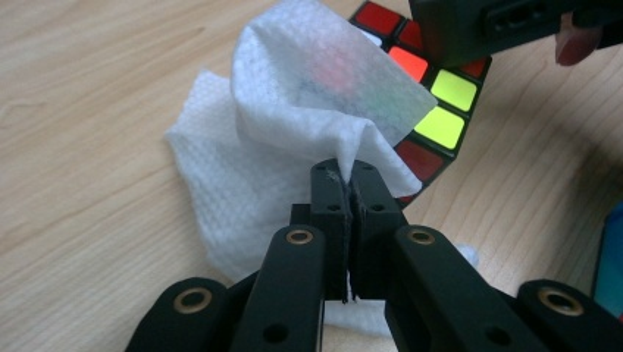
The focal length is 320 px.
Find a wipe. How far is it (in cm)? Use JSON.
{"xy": [335, 81], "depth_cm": 11.5}
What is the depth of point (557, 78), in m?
0.207
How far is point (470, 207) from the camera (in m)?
0.155
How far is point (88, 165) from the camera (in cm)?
14.2
